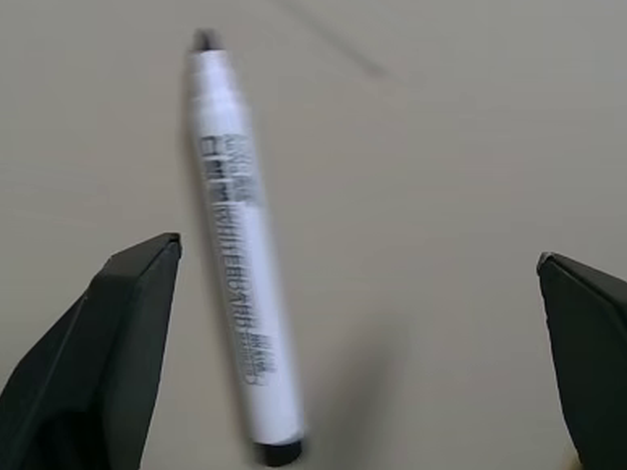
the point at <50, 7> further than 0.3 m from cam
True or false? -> False
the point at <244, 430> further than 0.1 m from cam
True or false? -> True
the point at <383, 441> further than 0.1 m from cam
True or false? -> True
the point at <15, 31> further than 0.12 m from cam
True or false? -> True
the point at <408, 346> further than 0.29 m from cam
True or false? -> False
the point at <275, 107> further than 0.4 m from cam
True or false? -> False
